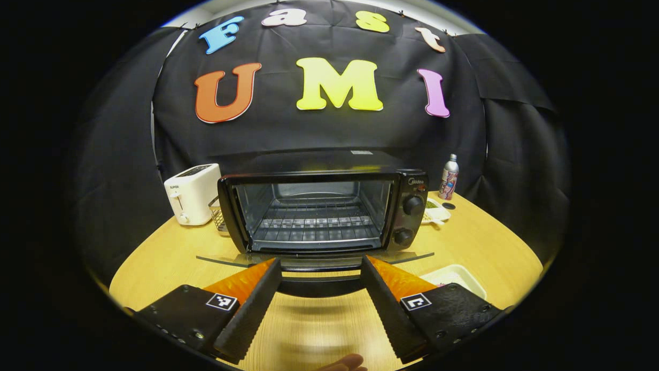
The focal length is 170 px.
distant one of the surface at (308, 220), the surface at (336, 130): the surface at (336, 130)
distance from camera to the surface at (403, 184): 25.3 cm
line length the surface at (284, 219) to the surface at (445, 218): 46.2 cm
the surface at (278, 261) distance from lens: 13.8 cm
